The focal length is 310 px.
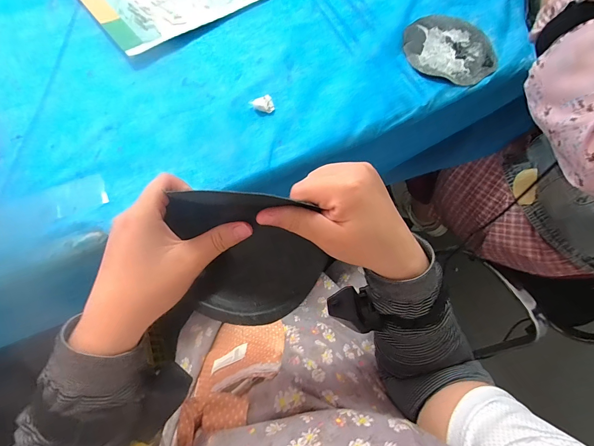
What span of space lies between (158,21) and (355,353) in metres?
0.56

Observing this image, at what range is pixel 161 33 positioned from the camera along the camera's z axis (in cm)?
45.9

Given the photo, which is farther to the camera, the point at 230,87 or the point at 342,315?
the point at 230,87

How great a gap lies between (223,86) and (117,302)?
338mm

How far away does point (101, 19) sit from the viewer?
464 millimetres

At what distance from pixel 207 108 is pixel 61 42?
9.90 inches

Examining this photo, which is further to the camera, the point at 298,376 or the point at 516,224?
the point at 516,224

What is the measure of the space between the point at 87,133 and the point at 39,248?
159 mm

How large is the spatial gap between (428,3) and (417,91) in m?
0.19

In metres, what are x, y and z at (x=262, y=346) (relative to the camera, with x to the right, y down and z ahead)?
(-0.044, 0.158, 0.401)

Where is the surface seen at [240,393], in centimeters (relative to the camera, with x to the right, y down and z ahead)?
(-6.2, 18.8, 34.3)

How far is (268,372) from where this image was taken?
0.34 metres

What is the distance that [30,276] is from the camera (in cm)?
34.4

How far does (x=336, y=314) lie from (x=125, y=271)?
187 millimetres

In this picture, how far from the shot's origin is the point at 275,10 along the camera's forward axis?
49.8 cm

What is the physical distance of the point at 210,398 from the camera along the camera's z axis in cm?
32.6

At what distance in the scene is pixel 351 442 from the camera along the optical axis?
0.817 feet

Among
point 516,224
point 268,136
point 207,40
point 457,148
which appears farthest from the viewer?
point 457,148

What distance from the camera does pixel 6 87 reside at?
422mm

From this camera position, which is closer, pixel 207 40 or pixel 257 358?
pixel 257 358

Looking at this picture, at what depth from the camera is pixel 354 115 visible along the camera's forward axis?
435 mm

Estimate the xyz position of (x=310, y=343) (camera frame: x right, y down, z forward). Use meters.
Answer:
(0.017, 0.158, 0.410)

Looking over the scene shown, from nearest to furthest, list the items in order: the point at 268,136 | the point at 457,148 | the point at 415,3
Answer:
the point at 268,136
the point at 415,3
the point at 457,148
